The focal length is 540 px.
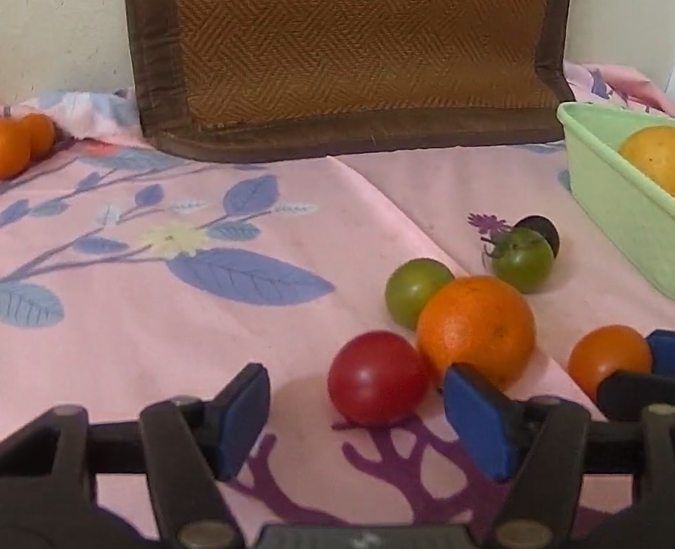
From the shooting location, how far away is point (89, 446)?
8.9 centimetres

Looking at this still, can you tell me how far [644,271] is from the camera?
251 mm

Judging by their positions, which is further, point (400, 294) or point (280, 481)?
point (400, 294)

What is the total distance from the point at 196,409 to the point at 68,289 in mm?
131

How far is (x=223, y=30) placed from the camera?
357mm

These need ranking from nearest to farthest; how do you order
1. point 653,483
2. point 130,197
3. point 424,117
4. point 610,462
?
point 653,483 → point 610,462 → point 130,197 → point 424,117

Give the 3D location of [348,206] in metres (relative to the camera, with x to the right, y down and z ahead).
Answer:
(0.006, -0.036, 0.284)

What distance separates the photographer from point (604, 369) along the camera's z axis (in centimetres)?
17.0

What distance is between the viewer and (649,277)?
0.25 meters

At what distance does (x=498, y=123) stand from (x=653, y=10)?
1.085 feet

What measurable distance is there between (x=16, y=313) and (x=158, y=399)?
0.256 ft

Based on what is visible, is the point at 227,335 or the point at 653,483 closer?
the point at 653,483

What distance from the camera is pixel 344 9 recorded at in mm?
374

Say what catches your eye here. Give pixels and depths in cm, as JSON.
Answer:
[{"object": "red tomato", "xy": [378, 379], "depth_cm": 15.8}, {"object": "small orange tomato", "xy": [607, 357], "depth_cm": 17.1}]

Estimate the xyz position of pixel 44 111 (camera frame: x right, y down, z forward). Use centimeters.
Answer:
(-20.8, -11.2, 32.4)

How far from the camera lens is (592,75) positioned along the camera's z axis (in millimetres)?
484

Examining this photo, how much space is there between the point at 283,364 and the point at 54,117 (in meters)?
0.27

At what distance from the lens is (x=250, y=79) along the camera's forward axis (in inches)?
15.05
